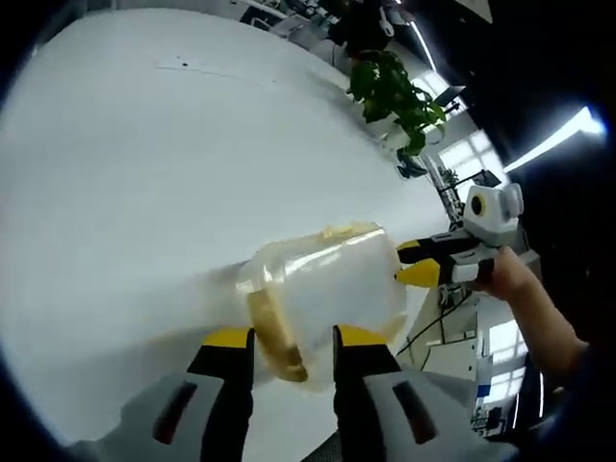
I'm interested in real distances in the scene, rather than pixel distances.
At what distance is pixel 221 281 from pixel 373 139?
64.9 cm

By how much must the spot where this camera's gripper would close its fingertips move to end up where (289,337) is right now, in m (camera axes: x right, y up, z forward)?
(-0.005, -0.013, -0.012)

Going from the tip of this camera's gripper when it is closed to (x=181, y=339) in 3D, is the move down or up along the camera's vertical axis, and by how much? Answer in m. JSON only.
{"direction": "down", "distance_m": 0.031}

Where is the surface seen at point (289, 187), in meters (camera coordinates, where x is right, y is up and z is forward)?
(-0.017, 0.057, 0.257)

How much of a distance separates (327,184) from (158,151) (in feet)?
0.802

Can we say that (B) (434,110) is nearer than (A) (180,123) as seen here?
No

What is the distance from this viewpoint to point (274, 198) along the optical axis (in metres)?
0.234

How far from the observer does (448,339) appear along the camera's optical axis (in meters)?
2.321

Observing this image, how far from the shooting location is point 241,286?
17.1 cm

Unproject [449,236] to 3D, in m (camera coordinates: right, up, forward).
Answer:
(0.210, -0.006, 0.235)

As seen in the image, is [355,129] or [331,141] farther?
[355,129]

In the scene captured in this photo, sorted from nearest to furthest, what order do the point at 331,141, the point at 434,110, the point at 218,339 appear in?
the point at 218,339, the point at 331,141, the point at 434,110

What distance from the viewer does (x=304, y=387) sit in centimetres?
16.5

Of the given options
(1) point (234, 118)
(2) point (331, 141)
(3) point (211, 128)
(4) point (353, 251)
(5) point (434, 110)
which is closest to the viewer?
(4) point (353, 251)

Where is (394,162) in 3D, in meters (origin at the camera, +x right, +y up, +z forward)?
(0.332, 0.252, 0.655)

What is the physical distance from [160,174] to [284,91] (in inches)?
13.04

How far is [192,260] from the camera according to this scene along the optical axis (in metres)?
0.151

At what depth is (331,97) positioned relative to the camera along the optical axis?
1.723ft

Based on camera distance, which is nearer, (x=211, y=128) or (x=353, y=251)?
(x=353, y=251)

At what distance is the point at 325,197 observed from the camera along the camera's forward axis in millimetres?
299

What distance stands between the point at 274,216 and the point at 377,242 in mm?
115

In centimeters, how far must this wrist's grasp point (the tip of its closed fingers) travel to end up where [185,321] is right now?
9.0

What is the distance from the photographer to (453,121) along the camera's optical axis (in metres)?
3.349

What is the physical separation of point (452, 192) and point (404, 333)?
328.9 cm

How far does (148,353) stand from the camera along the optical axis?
0.319ft

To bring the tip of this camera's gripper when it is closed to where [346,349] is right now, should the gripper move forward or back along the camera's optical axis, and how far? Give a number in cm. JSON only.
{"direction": "back", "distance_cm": 4.2}

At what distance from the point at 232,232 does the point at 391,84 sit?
0.594 m
